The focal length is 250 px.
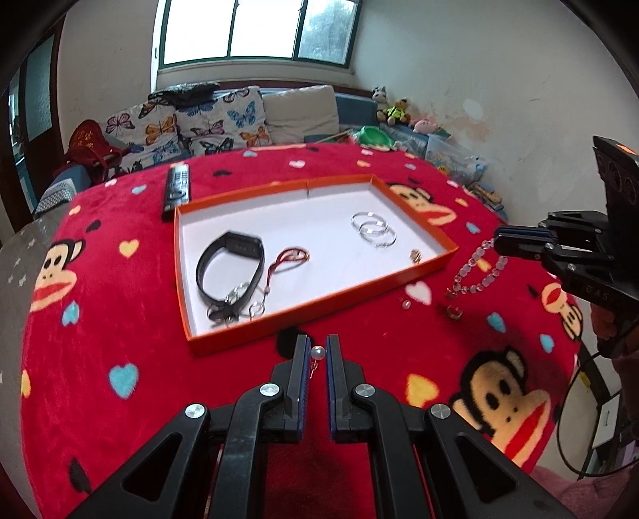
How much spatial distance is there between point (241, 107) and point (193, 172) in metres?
1.319

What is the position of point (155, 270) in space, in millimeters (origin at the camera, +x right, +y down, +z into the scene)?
(-175, -8, 220)

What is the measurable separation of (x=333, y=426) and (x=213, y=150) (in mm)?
1551

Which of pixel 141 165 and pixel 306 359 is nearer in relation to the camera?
pixel 306 359

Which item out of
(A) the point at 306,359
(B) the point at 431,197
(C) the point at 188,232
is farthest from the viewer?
(B) the point at 431,197

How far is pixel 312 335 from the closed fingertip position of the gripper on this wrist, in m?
0.072

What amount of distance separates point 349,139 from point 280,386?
1.810 m

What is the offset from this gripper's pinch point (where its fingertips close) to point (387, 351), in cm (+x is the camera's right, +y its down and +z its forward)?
(5.7, 2.7, 6.7)

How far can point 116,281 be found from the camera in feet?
0.647

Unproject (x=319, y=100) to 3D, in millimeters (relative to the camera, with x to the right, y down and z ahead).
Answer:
(-3, -1319, 1486)

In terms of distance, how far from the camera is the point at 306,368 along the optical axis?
97mm

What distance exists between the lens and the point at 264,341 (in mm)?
192

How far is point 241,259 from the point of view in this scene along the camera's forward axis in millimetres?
247

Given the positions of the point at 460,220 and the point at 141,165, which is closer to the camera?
the point at 460,220

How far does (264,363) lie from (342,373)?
0.349ft

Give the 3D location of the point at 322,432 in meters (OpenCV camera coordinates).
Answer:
(0.001, 0.107, 0.146)

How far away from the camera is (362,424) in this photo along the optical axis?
0.068 metres

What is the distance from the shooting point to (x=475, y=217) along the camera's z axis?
415 mm

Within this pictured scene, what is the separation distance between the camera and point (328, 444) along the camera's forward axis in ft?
0.459

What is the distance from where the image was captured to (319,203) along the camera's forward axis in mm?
337

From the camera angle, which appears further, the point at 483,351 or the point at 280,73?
the point at 280,73

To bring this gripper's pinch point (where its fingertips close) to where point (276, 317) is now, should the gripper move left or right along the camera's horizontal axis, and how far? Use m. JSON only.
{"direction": "left", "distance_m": 0.032}

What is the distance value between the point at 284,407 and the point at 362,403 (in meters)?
0.027

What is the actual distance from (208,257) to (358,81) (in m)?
2.914

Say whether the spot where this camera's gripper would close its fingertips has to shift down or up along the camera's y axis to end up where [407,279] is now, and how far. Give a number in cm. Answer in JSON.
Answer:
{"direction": "up", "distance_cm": 3.3}

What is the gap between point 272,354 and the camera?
0.185 metres

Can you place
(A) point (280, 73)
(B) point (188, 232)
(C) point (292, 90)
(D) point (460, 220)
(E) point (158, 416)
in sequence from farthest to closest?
(A) point (280, 73)
(C) point (292, 90)
(D) point (460, 220)
(B) point (188, 232)
(E) point (158, 416)
